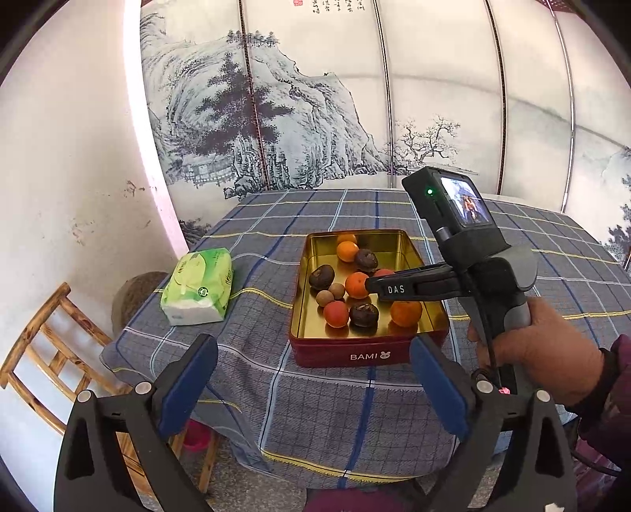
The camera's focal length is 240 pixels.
Please report the distance between the lens and the point at (212, 329). In centimeters, please.
Maybe 32.3 cm.
Please report the distance between the lens and the point at (400, 291). In centimeters, please.
Maybe 18.3 cm.
Please report the distance between the lens and the point at (273, 219). In centimeters, please.
Maybe 62.9 cm.
Please report the distance between the lens and the point at (499, 179). In centimeters, please.
Maybe 75.4 cm.
Please report the distance between the lens and the point at (275, 365). In centimeters, please.
Maybe 26.9 cm.
Please report the distance between the lens and the point at (370, 106). In centimeters, please.
Maybe 72.4 cm.
Does the point at (422, 97) fall at a range of less than 30 cm from the camera? Return a boolean.
false
How far does the point at (400, 291) sit from the point at (275, 365) in centimeters?
Looks like 17.1 cm.
